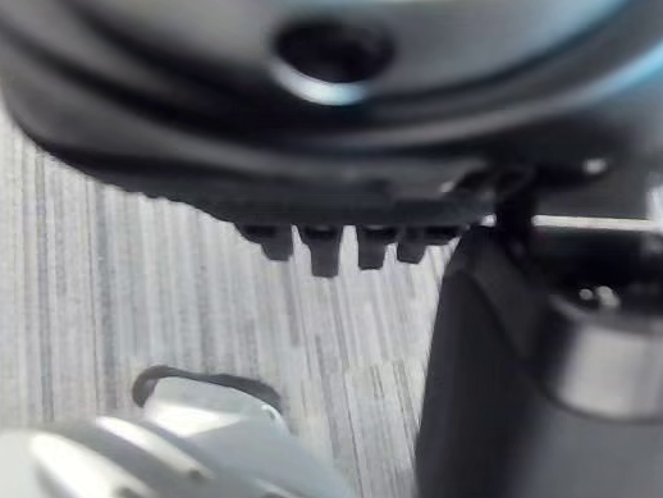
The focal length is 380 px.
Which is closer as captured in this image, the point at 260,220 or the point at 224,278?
the point at 260,220

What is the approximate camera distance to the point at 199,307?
53.5cm

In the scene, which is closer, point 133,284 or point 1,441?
point 1,441

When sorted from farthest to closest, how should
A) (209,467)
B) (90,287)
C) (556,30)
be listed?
(90,287) > (209,467) > (556,30)

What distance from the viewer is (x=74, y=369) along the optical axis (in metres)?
0.49

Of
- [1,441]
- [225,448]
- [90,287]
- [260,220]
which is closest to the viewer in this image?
[260,220]

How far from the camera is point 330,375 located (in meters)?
0.55

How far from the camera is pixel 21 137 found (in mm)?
535

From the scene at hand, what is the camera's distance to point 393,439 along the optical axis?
0.55 meters

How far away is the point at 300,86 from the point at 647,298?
4.5 cm

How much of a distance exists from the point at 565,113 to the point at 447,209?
1.8 cm

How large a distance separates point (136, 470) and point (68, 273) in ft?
1.68

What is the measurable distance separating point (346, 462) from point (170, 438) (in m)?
0.49

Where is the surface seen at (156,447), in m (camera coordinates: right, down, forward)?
(-0.050, 0.057, 0.108)

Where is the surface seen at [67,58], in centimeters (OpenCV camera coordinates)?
(-2.8, -2.0, 4.4)

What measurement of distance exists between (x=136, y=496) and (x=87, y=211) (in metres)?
0.54

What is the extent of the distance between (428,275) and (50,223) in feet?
1.75

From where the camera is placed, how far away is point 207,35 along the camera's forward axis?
43 millimetres

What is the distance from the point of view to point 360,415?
54.7cm

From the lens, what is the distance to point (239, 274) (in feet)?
1.82

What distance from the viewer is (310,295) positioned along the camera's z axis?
1.862ft

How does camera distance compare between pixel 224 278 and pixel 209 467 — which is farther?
pixel 224 278

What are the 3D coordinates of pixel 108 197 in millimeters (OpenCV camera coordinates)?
(-299, -67, 541)
